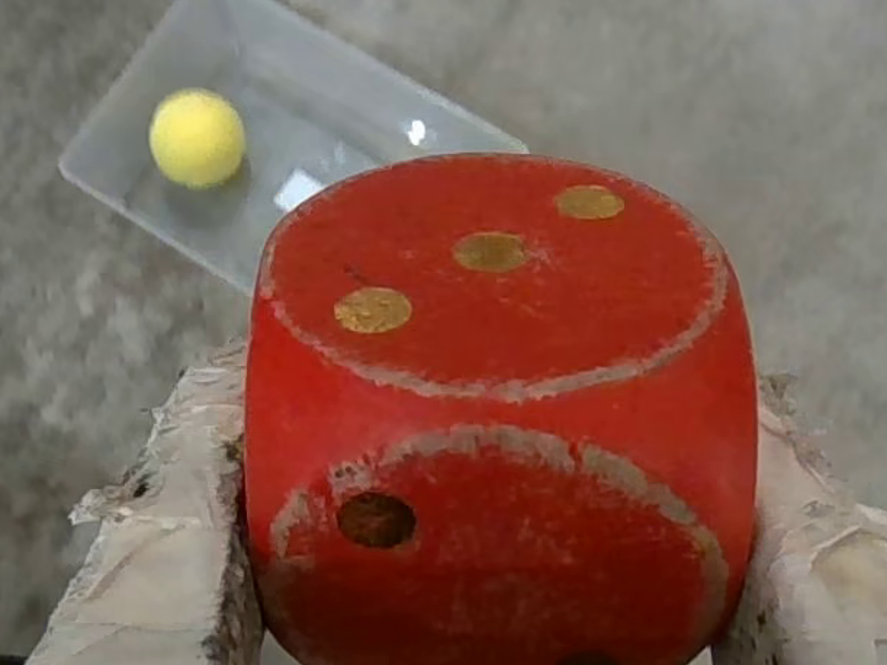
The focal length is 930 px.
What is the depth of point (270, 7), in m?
0.660
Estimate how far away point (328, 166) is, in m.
0.695
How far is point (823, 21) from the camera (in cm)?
69.7
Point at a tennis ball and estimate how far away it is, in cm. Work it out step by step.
Location: (195, 135)
Edges: (197, 89), (197, 188)
Span in pixels = 188 − 89 = 99 px
Actual span ≈ 6.8 cm
Depth = focal length × actual span ÷ span in pixels = 930 × 6.8 ÷ 99 = 63.9 cm
